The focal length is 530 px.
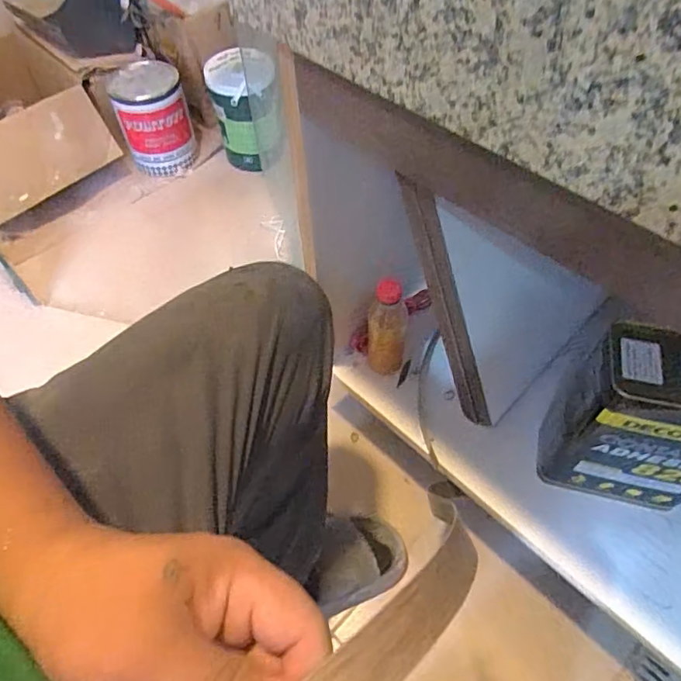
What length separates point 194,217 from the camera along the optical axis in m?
1.28

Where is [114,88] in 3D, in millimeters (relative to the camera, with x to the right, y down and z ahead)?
(-493, -549, 1161)

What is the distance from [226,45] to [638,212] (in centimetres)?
115.0

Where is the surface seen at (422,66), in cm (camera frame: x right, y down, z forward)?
(4.4, -14.9, 28.9)

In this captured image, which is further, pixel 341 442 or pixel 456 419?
pixel 341 442

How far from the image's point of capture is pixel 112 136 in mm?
1229

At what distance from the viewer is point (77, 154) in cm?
118.1

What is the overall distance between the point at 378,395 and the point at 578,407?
0.877ft

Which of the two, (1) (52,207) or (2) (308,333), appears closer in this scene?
(2) (308,333)

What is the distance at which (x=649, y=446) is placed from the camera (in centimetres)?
53.4

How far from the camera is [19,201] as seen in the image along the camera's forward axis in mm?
1148

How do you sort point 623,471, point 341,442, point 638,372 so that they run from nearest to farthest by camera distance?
1. point 638,372
2. point 623,471
3. point 341,442

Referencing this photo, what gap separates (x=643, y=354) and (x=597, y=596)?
292 mm

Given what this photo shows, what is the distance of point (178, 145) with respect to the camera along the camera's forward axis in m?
1.25

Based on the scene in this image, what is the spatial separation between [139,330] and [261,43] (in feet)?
3.11

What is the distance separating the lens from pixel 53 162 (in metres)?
1.16

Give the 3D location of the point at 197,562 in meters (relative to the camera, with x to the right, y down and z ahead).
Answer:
(-0.057, 0.088, 0.210)

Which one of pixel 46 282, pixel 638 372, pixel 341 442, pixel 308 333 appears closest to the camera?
pixel 308 333

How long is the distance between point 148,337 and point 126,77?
1.03m

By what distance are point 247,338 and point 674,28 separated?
30.7cm

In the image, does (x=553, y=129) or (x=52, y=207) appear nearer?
(x=553, y=129)

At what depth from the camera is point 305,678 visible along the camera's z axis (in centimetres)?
20.4

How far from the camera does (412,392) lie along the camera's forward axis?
748 millimetres
